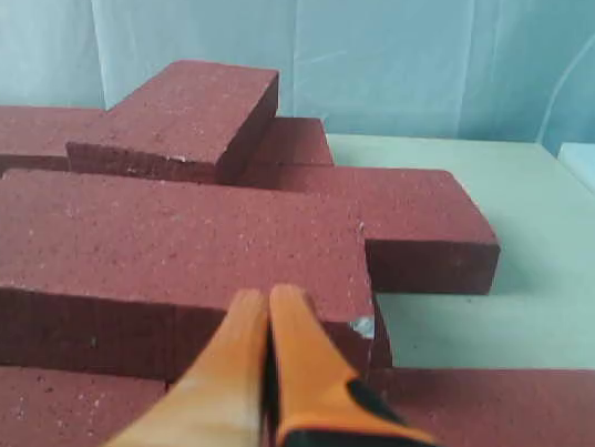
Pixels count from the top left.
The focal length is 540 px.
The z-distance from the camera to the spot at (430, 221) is 445 mm.
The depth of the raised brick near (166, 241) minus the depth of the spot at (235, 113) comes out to -173 mm.
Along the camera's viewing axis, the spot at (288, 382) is 82 mm out.
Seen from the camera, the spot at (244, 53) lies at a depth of 668 mm.
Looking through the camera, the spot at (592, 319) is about 439 mm away.
